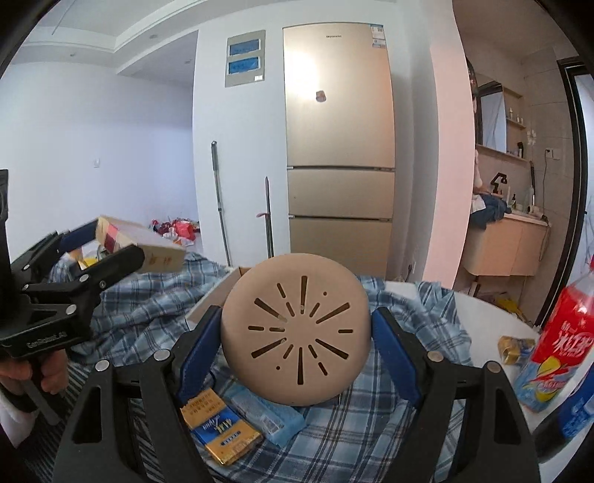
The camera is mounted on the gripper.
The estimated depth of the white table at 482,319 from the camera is 322 mm.
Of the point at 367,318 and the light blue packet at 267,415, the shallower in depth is the point at 367,318.
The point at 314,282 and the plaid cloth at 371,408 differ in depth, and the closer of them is the point at 314,282.
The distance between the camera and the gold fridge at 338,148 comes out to 978 mm.
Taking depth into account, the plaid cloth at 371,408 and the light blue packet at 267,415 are 120 mm apart.
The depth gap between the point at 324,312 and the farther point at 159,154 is 2479 mm.
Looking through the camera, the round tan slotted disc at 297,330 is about 106 mm away.
